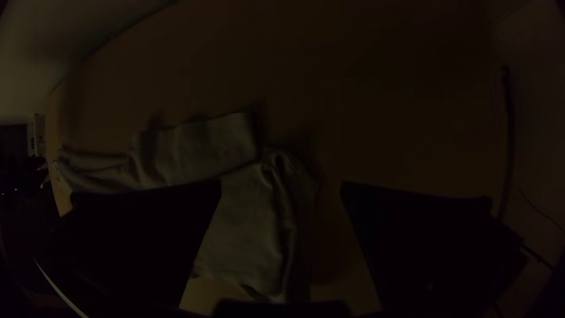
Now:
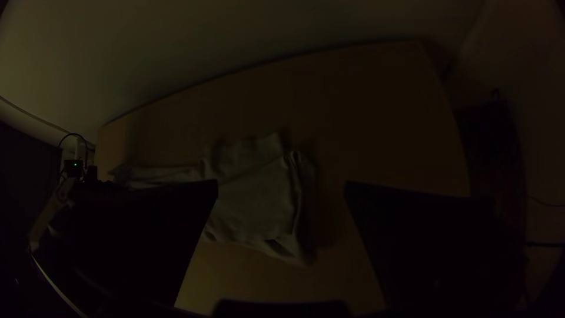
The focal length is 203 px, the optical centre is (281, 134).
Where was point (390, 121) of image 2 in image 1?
[444, 111]
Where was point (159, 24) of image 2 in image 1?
out of view
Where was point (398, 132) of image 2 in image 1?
[451, 132]
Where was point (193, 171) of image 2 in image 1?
[123, 170]
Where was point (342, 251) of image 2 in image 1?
[342, 291]
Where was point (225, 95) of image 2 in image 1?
[160, 41]
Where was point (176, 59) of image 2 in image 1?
out of view
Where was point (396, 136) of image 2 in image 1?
[448, 140]
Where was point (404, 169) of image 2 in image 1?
[447, 192]
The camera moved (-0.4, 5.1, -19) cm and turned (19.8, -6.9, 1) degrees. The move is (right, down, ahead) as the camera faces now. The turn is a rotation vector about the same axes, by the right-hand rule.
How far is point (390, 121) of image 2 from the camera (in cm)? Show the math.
Same point in image 1: (444, 111)
Lens distortion: too large to triangulate
Depth by eye ≈ 33.4 cm
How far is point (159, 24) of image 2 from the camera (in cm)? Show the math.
Same point in image 1: out of view, so can't triangulate
Depth by eye ≈ 31.2 cm
